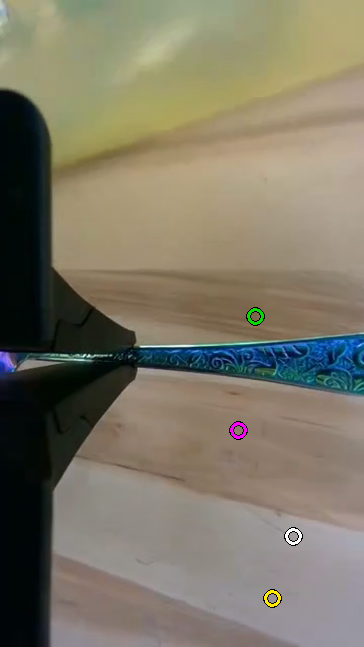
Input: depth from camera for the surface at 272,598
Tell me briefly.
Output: 116mm, roughly.
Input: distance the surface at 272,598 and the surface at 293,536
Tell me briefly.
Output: Around 24mm, point to point.
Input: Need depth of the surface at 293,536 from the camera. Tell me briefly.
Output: Maybe 115mm.
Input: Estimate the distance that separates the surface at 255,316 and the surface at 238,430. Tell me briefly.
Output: About 43mm, straight-line.
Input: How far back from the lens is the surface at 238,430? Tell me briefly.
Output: 124mm, roughly.
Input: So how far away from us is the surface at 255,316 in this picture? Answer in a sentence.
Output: It's 124mm away.
